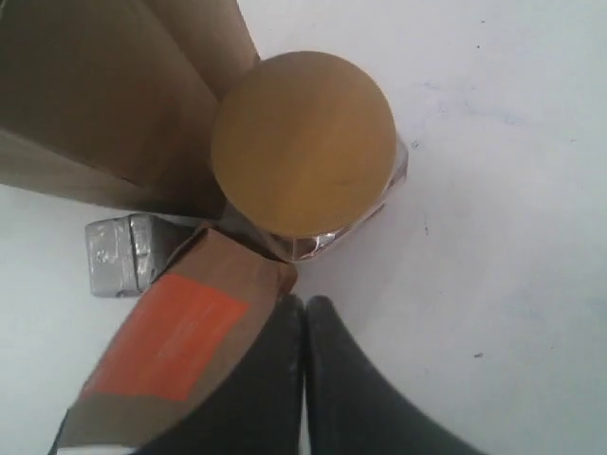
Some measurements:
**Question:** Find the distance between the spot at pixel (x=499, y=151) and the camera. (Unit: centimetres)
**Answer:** 38.3 cm

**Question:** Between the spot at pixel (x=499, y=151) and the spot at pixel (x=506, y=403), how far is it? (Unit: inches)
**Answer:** 7.7 in

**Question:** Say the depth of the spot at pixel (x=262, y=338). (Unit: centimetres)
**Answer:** 9.1 cm

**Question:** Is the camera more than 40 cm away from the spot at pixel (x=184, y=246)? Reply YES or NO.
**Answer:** NO

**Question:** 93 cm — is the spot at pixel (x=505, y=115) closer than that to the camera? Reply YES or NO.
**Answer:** YES

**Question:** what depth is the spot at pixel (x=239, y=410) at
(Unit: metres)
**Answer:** 0.069 m

